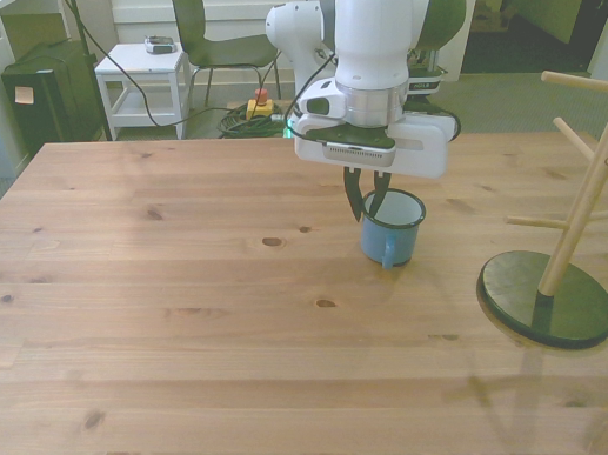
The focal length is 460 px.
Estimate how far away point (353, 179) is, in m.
0.64
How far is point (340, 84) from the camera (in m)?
0.56
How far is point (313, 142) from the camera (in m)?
0.63
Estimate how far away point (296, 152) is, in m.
0.65
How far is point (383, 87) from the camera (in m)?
0.52
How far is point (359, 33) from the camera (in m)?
0.50
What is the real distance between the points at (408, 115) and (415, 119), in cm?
1.0
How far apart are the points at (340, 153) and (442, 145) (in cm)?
12.8
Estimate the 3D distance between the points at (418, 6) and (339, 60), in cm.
11.9
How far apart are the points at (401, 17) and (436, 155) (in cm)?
17.5
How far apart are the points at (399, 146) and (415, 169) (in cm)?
3.7
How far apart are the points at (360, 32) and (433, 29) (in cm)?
13.0
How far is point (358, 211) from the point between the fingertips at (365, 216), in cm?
1.7
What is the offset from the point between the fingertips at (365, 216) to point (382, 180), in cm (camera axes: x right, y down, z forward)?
0.9, -5.5, -5.8
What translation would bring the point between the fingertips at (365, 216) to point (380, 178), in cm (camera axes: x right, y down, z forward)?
0.6, -5.8, -5.9
